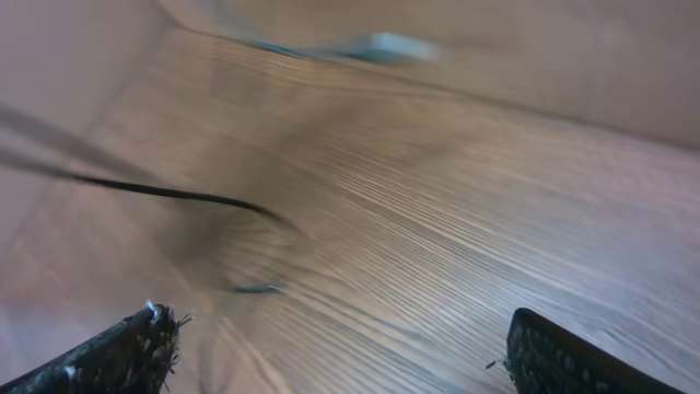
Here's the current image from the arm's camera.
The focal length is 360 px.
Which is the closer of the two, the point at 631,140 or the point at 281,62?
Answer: The point at 631,140.
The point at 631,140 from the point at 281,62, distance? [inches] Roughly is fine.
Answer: 19 inches.
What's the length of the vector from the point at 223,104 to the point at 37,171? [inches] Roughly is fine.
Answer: 19 inches.
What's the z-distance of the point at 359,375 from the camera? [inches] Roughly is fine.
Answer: 14 inches.
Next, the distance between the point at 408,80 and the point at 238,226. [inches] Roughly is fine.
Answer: 12 inches.
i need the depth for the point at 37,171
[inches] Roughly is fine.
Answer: 30 inches.
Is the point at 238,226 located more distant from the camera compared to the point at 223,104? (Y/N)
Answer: N.
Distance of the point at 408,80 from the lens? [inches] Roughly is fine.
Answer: 18 inches.
